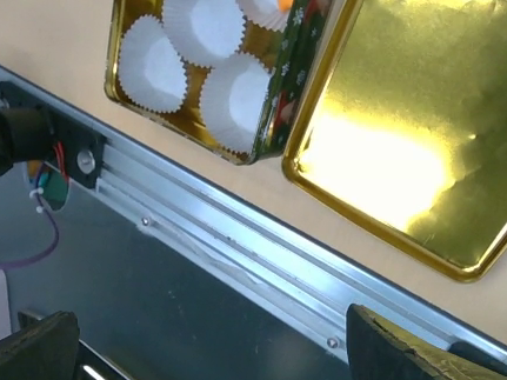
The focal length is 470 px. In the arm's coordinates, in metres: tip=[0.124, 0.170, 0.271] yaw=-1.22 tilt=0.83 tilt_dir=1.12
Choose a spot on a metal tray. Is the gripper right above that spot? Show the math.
Metal tray: pixel (448, 112)
Going straight down, the gripper lands at: (428, 198)
Gap right in the image ≈ 0.007 m
Gap up in the image ≈ 0.059 m
Image right, in the arm's axes = (cos(yaw), sin(yaw)) = (cos(-1.22), sin(-1.22)) = (0.344, -0.939)
Image up, in the arm's axes = (-sin(yaw), cos(yaw)) = (0.939, 0.344)
Move = gap right · image right + gap up · image up = 0.007 · (0.344, -0.939) + 0.059 · (0.939, 0.344) = (0.058, 0.014) m
Target = tip + move = (0.124, 0.170) + (0.058, 0.014) = (0.182, 0.184) m
Distance to move = √(0.058² + 0.014²) = 0.060 m
Lined up (within 0.02 m)? 0.060 ≥ 0.02, so no
